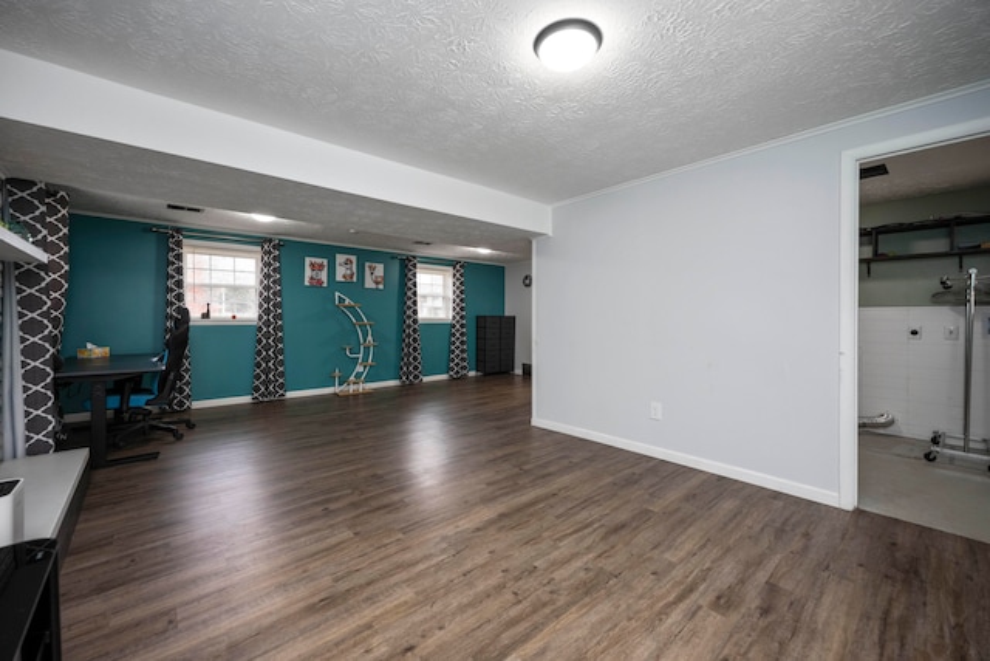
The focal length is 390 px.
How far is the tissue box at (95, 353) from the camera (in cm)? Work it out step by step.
Edges: (76, 352), (109, 352)
Real size ≈ 36.3 cm
Size in the image = 109 − 76 = 33 px
Depth = focal length × real size ÷ size in the image = 390 × 36.3 ÷ 33 = 429.0 cm
